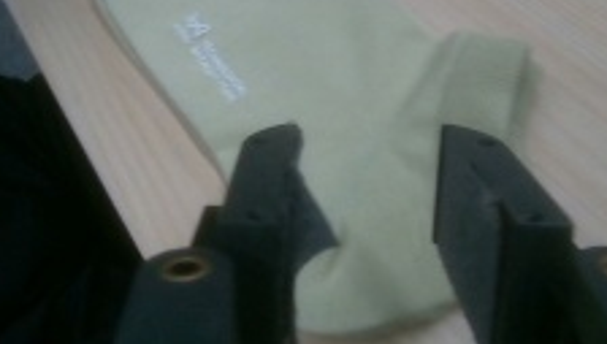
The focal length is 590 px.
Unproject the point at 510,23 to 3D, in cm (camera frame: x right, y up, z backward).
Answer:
(6.8, 4.9, -18.8)

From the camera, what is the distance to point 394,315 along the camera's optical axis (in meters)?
0.146

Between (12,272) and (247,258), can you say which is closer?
(247,258)

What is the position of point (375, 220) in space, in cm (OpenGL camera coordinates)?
(1.9, -1.3, -15.9)

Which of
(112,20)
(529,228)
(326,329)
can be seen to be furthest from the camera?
(112,20)

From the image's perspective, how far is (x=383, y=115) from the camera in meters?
0.177

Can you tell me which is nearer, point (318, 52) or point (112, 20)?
point (318, 52)

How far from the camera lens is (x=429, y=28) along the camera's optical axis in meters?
0.192

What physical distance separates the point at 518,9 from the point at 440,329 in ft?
0.361

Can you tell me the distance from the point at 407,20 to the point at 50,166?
0.614 feet

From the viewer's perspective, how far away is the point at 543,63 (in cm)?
17.8

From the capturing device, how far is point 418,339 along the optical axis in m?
0.143

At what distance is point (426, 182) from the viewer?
0.528 ft

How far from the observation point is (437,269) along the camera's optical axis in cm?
15.0

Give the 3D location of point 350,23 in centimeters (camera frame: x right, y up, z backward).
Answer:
(1.6, 5.1, -19.9)

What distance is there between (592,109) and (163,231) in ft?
0.418

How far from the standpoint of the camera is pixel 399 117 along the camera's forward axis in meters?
0.173

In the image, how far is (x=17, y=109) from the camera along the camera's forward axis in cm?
30.5

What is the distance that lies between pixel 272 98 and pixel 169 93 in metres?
0.035

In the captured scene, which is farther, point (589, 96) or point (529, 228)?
point (589, 96)

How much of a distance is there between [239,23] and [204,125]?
0.148ft

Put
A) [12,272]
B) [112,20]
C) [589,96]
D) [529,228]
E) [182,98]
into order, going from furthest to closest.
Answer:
[12,272]
[112,20]
[182,98]
[589,96]
[529,228]

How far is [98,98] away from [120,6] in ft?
0.145
